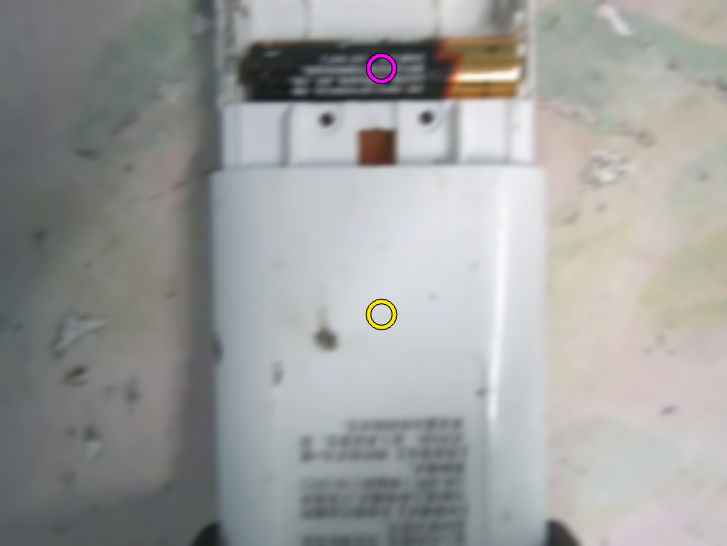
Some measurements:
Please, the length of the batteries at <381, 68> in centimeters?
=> 4.6 centimeters, roughly.
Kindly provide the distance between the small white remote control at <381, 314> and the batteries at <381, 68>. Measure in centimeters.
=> Looks like 3.7 centimeters.
